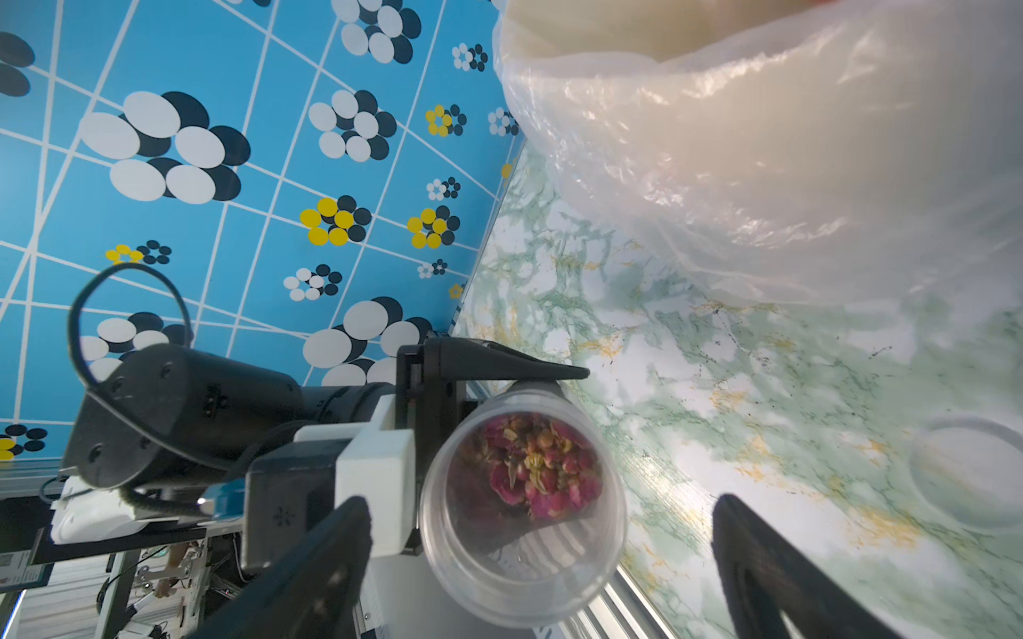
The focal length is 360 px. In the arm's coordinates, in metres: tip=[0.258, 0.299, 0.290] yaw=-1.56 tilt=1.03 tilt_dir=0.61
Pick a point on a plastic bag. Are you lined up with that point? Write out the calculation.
Plastic bag: at (797, 145)
Going straight down, the gripper lands at: (610, 501)
Gap right in the picture ≈ 0.070 m
Gap up in the picture ≈ 0.092 m
Picture right, in the arm's axes = (cos(yaw), sin(yaw)) = (cos(-1.56), sin(-1.56)) = (0.011, -1.000)
Picture up, in the arm's axes = (-sin(yaw), cos(yaw)) = (1.000, 0.011)
Move = gap right × picture right + gap up × picture up = 0.070 × (0.011, -1.000) + 0.092 × (1.000, 0.011) = (0.093, -0.069) m
New position = tip + move = (0.258, 0.299) + (0.093, -0.069) = (0.351, 0.230) m
Distance to move = √(0.093² + (-0.069)²) = 0.116 m
Lined up (within 0.02 m)? 0.116 ≥ 0.02, so no
